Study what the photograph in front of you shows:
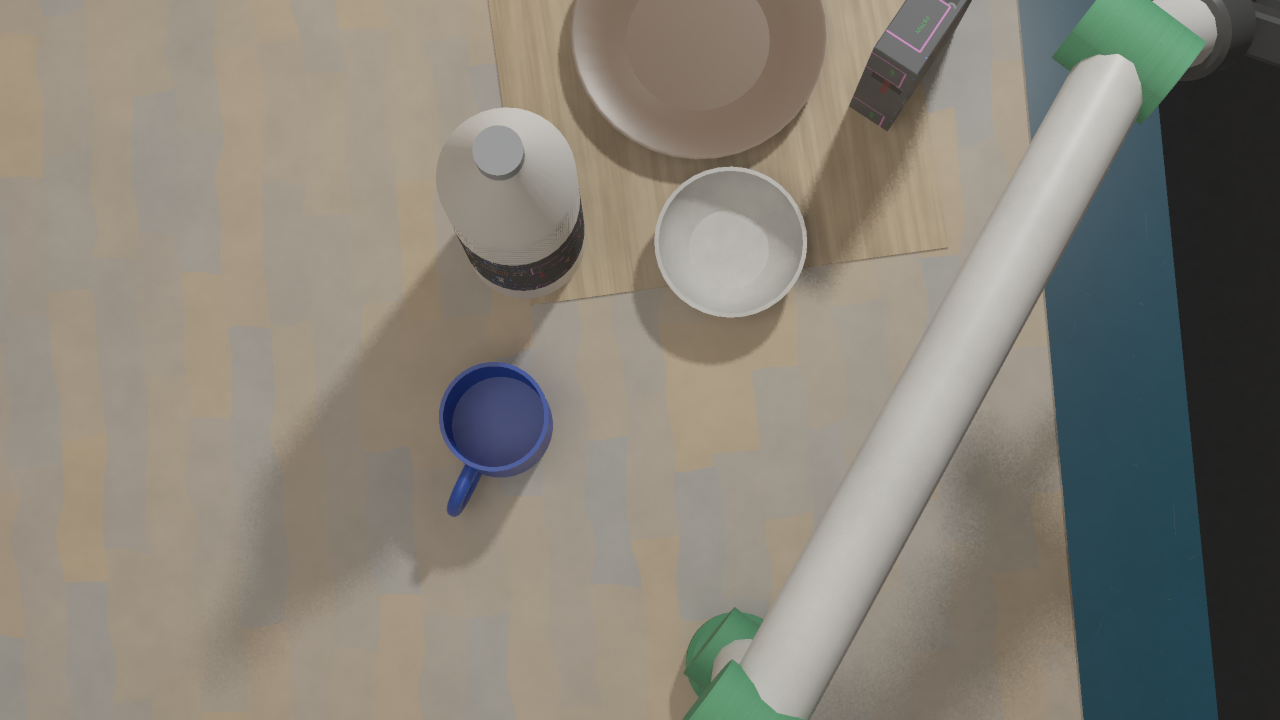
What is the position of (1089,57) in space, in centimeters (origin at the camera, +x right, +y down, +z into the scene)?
(23.7, -15.9, 112.2)

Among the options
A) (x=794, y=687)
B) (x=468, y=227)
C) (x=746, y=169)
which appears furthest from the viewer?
(x=746, y=169)

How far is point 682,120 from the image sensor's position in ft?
5.120

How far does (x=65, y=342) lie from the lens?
1.552 metres

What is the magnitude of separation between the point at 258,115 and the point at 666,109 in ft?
0.988

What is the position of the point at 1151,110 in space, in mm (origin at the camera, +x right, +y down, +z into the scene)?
(269, -131, 1121)

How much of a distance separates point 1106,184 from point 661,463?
90.2 centimetres

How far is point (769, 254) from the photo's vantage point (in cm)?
155.3

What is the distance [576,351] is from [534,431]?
0.066 meters

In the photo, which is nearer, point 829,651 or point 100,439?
point 829,651

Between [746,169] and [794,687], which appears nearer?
[794,687]

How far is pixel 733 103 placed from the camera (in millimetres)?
1566

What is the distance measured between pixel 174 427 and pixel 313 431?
3.98 inches

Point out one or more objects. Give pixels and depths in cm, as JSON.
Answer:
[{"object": "box", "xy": [905, 57], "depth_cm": 140.1}, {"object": "bottle", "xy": [513, 201], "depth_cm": 128.8}]

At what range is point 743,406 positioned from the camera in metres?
1.547

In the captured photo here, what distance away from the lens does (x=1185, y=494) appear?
2.223 metres

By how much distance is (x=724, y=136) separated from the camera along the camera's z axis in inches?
61.09

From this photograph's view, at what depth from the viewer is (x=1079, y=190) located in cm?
109.4
